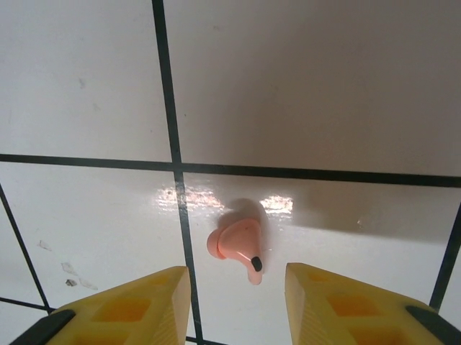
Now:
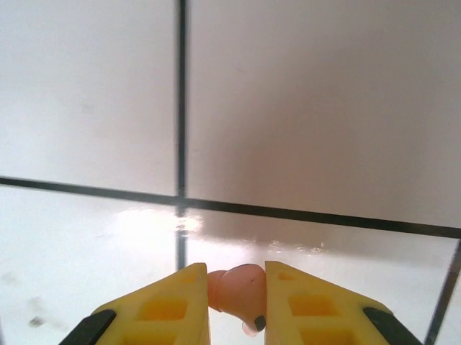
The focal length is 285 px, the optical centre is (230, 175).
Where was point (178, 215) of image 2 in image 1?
[176, 180]
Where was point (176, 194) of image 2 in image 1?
[171, 160]
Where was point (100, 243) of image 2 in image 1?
[112, 211]
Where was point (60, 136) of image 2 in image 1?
[61, 112]
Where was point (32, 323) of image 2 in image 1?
[68, 283]
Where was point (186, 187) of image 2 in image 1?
[179, 152]
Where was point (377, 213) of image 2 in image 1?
[374, 166]
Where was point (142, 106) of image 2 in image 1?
[129, 76]
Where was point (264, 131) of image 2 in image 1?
[248, 88]
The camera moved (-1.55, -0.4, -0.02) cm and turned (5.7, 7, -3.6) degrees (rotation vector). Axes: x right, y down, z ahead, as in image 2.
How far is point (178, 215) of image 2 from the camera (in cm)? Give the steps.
Match in image 1: (176, 180)
Lens distortion: small
With the camera's turn undone = (176, 180) rotated by (-5.7, -7, 3.6) degrees = (137, 204)
Disparity in x = 137 - 178 = -41 px
Pixels from centre = 137 - 230 = -93 px
Depth = (focal length × move right - pixels from centre × move ahead) / disparity = (285 × (-1.55) - (-93) × (-0.02)) / (-41) = (-441.75 - 1.86) / (-41) = -443.61 / (-41) = 10.8 cm
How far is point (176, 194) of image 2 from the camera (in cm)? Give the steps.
Match in image 1: (171, 160)
Lens distortion: small
With the camera's turn undone = (171, 160) rotated by (-5.7, -7, 3.6) degrees = (134, 183)
Disparity in x = 134 - 176 = -42 px
Pixels from centre = 134 - 230 = -96 px
Depth = (focal length × move right - pixels from centre × move ahead) / disparity = (285 × (-1.55) - (-96) × (-0.02)) / (-42) = (-441.75 - 1.92) / (-42) = -443.67 / (-42) = 10.6 cm
